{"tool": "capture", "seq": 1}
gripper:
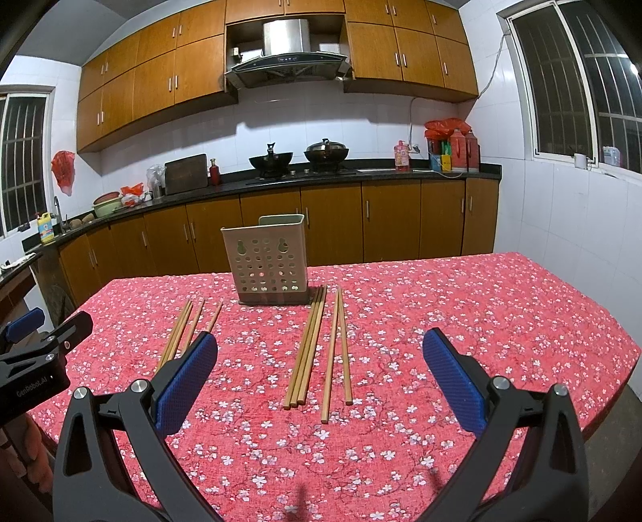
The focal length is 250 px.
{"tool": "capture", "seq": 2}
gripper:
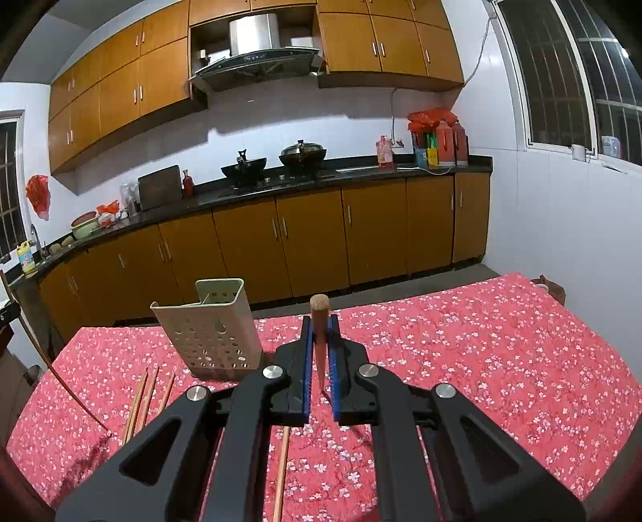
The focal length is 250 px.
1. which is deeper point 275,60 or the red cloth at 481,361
point 275,60
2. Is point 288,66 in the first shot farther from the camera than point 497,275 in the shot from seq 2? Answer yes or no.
no
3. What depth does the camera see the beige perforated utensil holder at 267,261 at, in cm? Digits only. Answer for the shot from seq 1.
39.1
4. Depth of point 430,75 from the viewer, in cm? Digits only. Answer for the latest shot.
129.6
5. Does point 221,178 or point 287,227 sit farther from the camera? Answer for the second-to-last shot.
point 221,178
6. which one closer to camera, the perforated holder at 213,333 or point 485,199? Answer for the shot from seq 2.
perforated holder at 213,333
